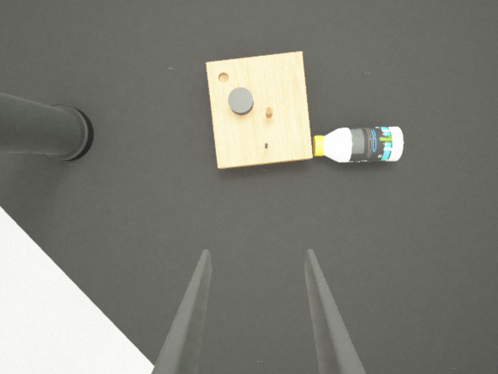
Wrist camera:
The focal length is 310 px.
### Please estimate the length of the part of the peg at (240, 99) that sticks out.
Approx. 1.9 cm

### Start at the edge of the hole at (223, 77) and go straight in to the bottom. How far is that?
Approx. 1.1 cm

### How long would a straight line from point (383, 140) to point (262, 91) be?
Approx. 19.1 cm

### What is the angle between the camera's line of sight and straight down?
Approx. 4°

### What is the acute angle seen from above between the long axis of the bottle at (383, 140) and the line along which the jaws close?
Approx. 1°

